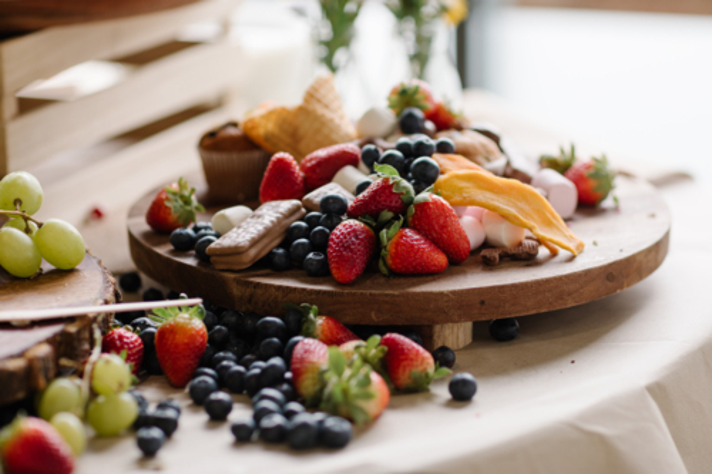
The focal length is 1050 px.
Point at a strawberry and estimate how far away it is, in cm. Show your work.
Pixel: (180, 342)
Edges: (178, 387), (182, 306)
Span in the image = √((182 - 178)² + (387 - 306)²) = 81 px
True span ≈ 4.8 cm
Depth = focal length × true span / span in the image = 1050 × 4.8 / 81 = 62.2 cm
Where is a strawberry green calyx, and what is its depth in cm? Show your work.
Pixel: (182, 202)
Edges: (178, 180), (191, 221)
Span in the image = √((191 - 178)² + (221 - 180)²) = 43 px
True span ≈ 3.1 cm
Depth = focal length × true span / span in the image = 1050 × 3.1 / 43 = 75.7 cm
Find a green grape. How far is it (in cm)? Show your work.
Pixel: (60, 244)
Edges: (43, 225), (79, 264)
Span in the image = √((79 - 43)² + (264 - 225)²) = 53 px
True span ≈ 3.2 cm
Depth = focal length × true span / span in the image = 1050 × 3.2 / 53 = 63.4 cm
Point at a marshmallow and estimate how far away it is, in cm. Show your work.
Pixel: (557, 191)
Edges: (540, 170), (574, 211)
Span in the image = √((574 - 540)² + (211 - 170)²) = 53 px
True span ≈ 4.0 cm
Depth = focal length × true span / span in the image = 1050 × 4.0 / 53 = 79.2 cm
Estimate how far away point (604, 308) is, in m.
0.73
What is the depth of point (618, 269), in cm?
68.6
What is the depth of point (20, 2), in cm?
81.0
